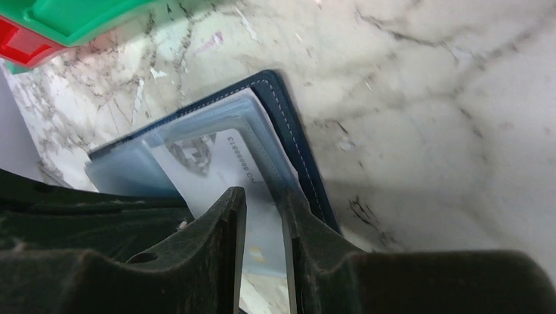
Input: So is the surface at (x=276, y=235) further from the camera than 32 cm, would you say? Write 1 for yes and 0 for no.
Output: 0
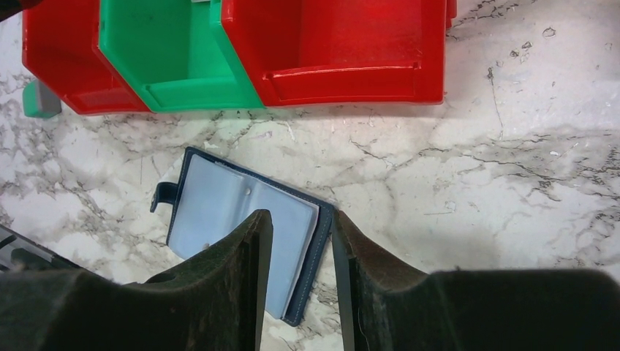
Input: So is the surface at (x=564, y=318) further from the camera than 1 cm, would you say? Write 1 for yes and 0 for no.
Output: 1
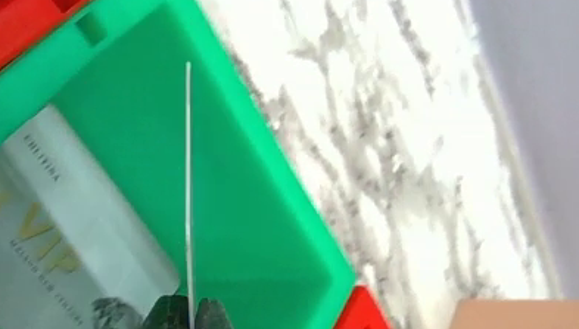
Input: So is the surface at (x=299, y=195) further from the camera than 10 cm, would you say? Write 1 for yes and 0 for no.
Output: 1
